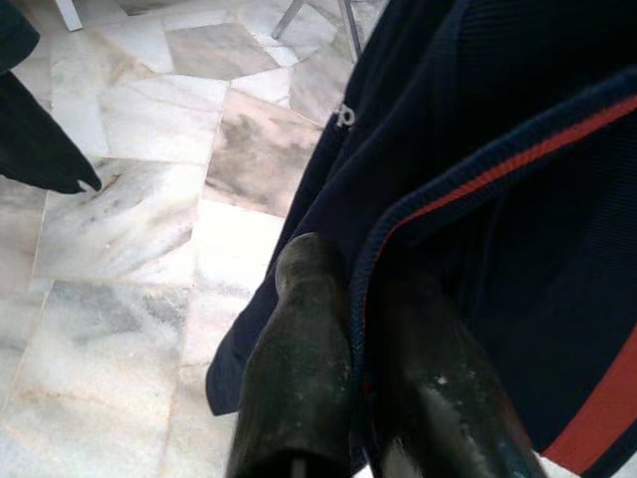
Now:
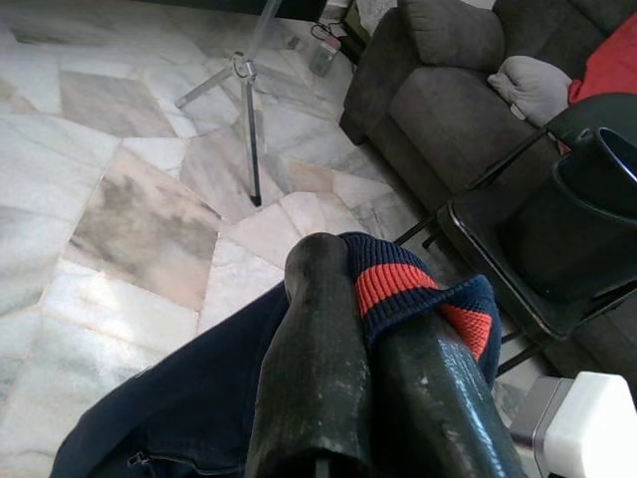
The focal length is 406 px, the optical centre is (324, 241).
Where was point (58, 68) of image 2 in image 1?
[163, 30]
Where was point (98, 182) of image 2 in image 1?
[217, 125]
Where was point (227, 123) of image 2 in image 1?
[326, 42]
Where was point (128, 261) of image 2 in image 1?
[258, 192]
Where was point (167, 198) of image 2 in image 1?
[282, 128]
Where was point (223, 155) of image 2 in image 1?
[328, 75]
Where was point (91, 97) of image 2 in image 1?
[195, 48]
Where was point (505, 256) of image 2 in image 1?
out of view
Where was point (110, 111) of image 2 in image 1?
[215, 57]
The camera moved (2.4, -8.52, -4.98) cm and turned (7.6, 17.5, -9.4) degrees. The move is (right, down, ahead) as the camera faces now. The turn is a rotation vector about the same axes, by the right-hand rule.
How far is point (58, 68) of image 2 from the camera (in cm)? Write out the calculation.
Match in image 1: (163, 30)
Lens distortion: small
With the camera's turn undone = (163, 30) rotated by (-7.6, -17.5, 9.4) degrees = (53, 29)
Parallax in y = 29 − 68 = -39 px
Pixels from centre = 29 − 241 = -212 px
Depth = (focal length × move down − pixels from centre × move ahead) / parallax = (406 × (-8.52) − (-212) × (-4.98)) / (-39) = (-3459.12 − 1055.76) / (-39) = -4514.88 / (-39) = 115.8 cm
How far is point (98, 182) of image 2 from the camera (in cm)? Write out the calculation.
Match in image 1: (217, 125)
Lens distortion: small
With the camera's turn undone = (217, 125) rotated by (-7.6, -17.5, 9.4) degrees = (94, 142)
Parallax in y = 142 − 182 = -40 px
Pixels from centre = 142 − 241 = -99 px
Depth = (focal length × move down − pixels from centre × move ahead) / parallax = (406 × (-8.52) − (-99) × (-4.98)) / (-40) = (-3459.12 − 493.02) / (-40) = -3952.14 / (-40) = 98.8 cm
